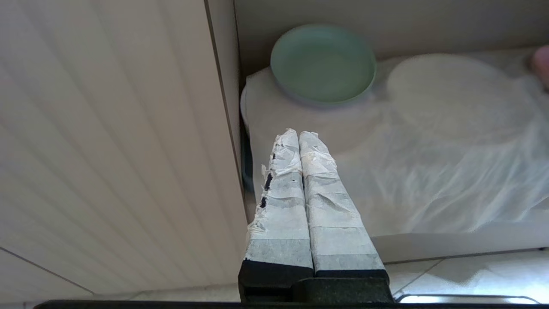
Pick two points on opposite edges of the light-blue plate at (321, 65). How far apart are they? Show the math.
Physical size ≈ 20.0 cm
Edge pixels: (270, 65), (375, 65)
Apparent size = 375 - 270 = 105 px
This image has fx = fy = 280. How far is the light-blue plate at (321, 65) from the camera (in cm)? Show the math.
Distance from the camera = focal length * physical size / apparent size = 280 * 20.0 / 105 = 53.3 cm
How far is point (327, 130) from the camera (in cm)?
47.2
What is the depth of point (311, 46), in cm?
57.6
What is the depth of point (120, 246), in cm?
50.7
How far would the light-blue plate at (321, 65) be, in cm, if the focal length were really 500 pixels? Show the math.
Distance from the camera = focal length * physical size / apparent size = 500 * 20.0 / 105 = 95.2 cm
